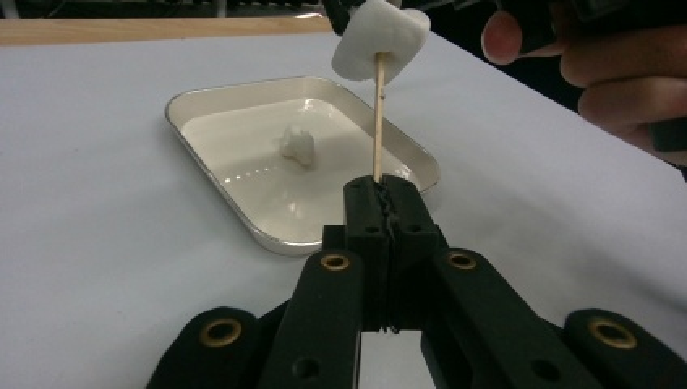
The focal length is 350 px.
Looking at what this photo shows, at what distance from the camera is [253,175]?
0.222m

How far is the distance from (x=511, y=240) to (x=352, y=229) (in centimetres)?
20.4

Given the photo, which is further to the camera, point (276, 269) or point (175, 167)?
point (175, 167)

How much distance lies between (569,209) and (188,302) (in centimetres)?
29.8

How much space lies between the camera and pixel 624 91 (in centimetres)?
14.3

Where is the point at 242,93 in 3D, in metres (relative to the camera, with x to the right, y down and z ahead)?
(-0.076, -0.076, 0.266)

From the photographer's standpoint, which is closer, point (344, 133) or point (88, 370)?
point (88, 370)

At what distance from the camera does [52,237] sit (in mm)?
162

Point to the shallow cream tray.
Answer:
[268,242]

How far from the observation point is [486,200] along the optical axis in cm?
27.3

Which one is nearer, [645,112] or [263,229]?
[645,112]

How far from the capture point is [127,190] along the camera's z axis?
19.2 centimetres

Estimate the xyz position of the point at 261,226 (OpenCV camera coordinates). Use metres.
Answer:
(-0.045, 0.018, 0.196)

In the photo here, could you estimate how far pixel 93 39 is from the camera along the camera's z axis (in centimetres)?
33.0

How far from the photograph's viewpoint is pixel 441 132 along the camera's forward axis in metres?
0.333

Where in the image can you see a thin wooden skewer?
(378, 122)

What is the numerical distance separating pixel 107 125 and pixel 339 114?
170 millimetres

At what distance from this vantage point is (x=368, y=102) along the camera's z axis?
13.31 inches

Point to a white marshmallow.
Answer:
(379, 41)

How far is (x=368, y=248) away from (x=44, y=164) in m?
0.204
